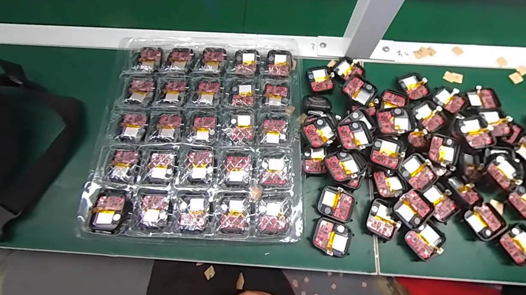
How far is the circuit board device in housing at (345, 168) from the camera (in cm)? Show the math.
Edge pixels: (324, 165), (366, 165)
Physical size ≈ 5.1 cm
Apparent size = 366 - 324 = 42 px
Focal length ≈ 240 px
Depth = focal length × physical size / apparent size = 240 × 5.1 / 42 = 29.1 cm
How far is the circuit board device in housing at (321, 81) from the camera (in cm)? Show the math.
Edge pixels: (306, 76), (334, 76)
Physical size ≈ 4.1 cm
Apparent size = 334 - 306 = 28 px
Depth = focal length × physical size / apparent size = 240 × 4.1 / 28 = 35.1 cm
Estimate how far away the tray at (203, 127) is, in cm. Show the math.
Edge pixels: (81, 194), (302, 192)
Physical size ≈ 29.7 cm
Apparent size = √((302 - 81)² + (194 - 192)²) = 221 px
Depth = focal length × physical size / apparent size = 240 × 29.7 / 221 = 32.3 cm
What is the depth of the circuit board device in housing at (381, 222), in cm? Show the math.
Edge pixels: (370, 208), (399, 228)
Physical size ≈ 4.3 cm
Apparent size = √((399 - 370)² + (228 - 208)²) = 35 px
Depth = focal length × physical size / apparent size = 240 × 4.3 / 35 = 29.5 cm
